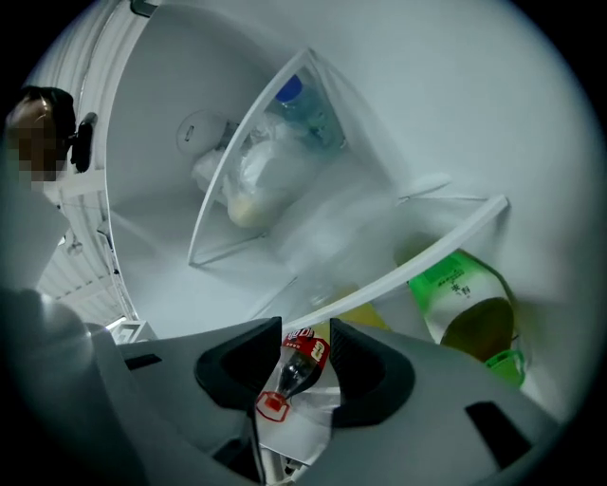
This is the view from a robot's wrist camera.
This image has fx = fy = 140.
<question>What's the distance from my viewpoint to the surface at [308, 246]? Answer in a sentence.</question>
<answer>That's 45.1 centimeters.</answer>
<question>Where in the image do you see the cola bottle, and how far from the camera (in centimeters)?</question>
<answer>[296, 365], 21.6 centimeters</answer>
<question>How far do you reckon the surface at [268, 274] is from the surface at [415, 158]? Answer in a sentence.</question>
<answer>I get 42.8 centimeters.</answer>
